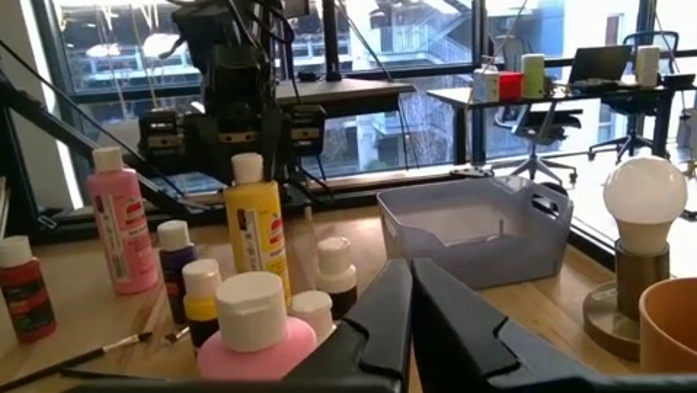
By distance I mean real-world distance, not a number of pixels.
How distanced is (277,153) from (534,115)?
10.455ft

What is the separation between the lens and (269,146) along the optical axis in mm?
456

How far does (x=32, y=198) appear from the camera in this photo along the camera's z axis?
0.713 m

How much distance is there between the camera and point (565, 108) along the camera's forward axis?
11.034 feet

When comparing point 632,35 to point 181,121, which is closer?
point 181,121

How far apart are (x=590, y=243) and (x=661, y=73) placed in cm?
279.9

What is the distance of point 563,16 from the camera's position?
3518 mm

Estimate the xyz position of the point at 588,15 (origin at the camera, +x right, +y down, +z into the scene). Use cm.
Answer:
(185.0, -139.6, 353.1)

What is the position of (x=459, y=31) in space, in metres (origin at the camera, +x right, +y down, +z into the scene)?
(0.833, -1.237, 3.502)

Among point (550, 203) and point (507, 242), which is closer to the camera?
point (507, 242)

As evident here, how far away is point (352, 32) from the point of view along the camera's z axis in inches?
134.20

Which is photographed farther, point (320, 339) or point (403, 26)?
point (403, 26)

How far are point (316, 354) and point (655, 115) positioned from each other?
3.633m

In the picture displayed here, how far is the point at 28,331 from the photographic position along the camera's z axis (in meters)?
0.467

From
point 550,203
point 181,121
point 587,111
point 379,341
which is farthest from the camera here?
point 587,111

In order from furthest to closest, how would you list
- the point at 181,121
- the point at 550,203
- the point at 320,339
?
the point at 550,203, the point at 181,121, the point at 320,339

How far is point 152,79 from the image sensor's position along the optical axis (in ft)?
11.451

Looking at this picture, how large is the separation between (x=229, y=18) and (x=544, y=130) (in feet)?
10.422

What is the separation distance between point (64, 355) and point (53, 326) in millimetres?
55

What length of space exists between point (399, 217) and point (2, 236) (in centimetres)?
53.6

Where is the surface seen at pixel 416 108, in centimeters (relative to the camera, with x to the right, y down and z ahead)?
(50.3, -64.0, 342.8)

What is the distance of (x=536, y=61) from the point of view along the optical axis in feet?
7.953

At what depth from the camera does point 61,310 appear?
1.726ft
